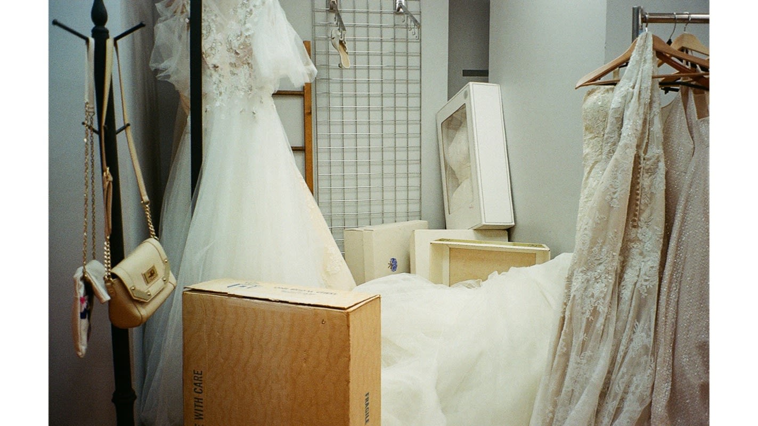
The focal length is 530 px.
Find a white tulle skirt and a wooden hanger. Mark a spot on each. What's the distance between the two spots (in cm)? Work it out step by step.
White tulle skirt: at (236, 232), depth ≈ 208.2 cm
Wooden hanger: at (664, 57), depth ≈ 151.7 cm
Difference across the image ≈ 146.6 cm
Depth difference = 208.2 - 151.7 = 56.5 cm
Distance = √(difference across the image² + depth difference²) = √(146.6² + 56.5²) = 157.1 cm
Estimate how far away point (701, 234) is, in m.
1.365
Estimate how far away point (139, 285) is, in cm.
143.5
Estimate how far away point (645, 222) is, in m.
1.436
